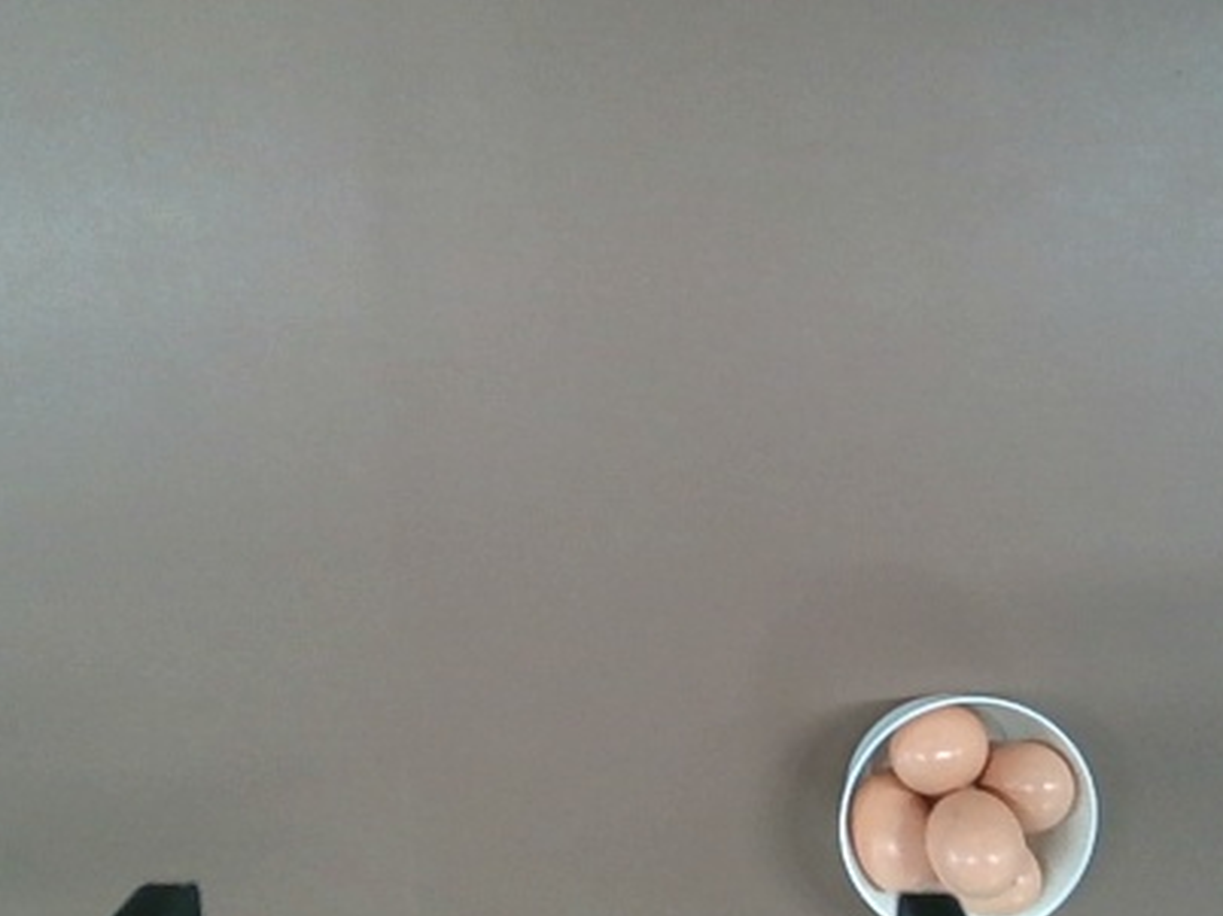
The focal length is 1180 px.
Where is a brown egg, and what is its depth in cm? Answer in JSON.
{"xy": [1026, 774], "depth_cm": 53.4}
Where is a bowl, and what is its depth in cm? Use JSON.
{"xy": [1066, 850], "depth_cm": 54.2}
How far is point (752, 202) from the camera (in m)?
0.547
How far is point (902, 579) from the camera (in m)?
0.567
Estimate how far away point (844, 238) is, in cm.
54.9
